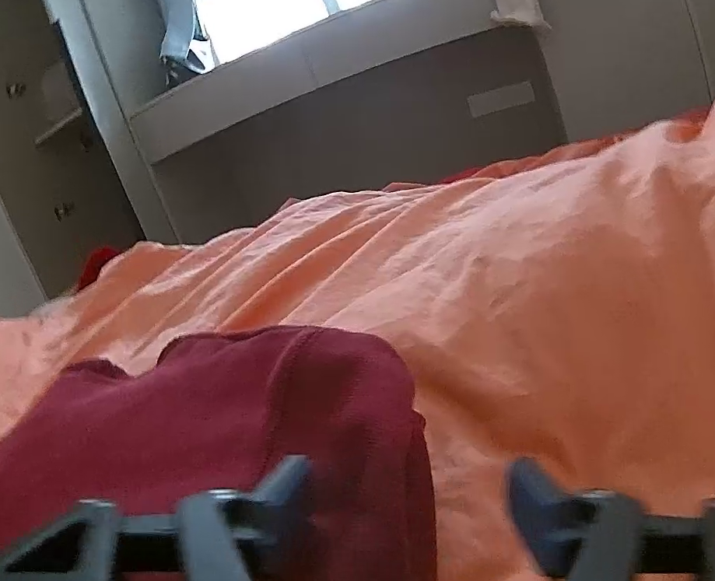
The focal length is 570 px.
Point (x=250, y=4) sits 2.24m from the camera.
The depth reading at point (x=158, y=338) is 0.53m.
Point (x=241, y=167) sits 2.39m from the camera.
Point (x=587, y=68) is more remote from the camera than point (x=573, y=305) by 1.20m.
